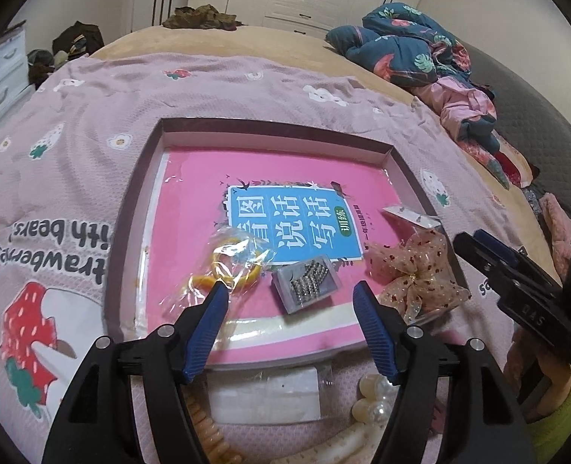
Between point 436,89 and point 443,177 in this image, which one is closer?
point 443,177

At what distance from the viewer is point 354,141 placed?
27.7cm

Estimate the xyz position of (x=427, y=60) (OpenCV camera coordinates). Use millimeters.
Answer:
(619, -751, 658)

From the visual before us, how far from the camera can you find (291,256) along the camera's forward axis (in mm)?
195

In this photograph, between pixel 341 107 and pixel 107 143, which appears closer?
pixel 107 143

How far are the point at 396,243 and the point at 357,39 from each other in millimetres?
1192

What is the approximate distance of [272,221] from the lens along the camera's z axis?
206 mm

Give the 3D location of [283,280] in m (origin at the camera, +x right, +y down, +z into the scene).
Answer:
(-0.001, 0.034, 0.158)

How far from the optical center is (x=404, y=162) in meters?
0.27

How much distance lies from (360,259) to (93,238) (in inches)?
9.65

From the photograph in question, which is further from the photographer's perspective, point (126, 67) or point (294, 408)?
point (126, 67)

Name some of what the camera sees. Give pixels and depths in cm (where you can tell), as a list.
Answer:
- small clear packet [410, 217]
- sequinned pink bow [417, 272]: 19.4 cm
- shallow box [138, 212]: 16.2 cm
- white packet [265, 398]: 11.6 cm
- bagged yellow ring [233, 268]
- coiled hair tie [211, 437]

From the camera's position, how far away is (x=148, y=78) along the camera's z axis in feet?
0.95

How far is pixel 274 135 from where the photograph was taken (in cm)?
25.1

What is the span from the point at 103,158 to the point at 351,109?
0.42m

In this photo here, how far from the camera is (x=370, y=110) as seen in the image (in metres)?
0.43

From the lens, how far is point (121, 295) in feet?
0.40

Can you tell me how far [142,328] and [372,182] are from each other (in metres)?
0.30
